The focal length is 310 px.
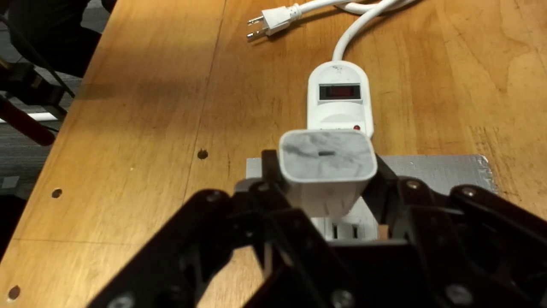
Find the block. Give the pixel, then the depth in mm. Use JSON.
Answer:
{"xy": [327, 158], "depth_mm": 142}

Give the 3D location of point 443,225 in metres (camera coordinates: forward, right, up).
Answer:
(0.094, 0.051, -0.021)

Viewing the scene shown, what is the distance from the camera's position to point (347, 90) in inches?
9.80

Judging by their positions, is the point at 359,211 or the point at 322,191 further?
the point at 359,211

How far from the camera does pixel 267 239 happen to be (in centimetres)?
10.5

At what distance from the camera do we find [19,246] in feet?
0.840

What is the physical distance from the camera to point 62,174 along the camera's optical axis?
0.930 feet

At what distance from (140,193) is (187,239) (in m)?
0.194

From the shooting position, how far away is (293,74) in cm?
30.7

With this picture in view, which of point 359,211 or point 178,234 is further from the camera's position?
point 359,211

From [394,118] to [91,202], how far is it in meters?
0.269

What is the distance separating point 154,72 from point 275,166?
244 mm

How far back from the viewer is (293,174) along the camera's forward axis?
0.137 m

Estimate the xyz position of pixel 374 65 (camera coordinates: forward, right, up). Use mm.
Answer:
(300, 95, 87)

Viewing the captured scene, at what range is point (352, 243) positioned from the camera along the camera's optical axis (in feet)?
0.311

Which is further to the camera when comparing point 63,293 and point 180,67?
point 180,67

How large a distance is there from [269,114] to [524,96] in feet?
0.712

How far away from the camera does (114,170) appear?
0.279 metres
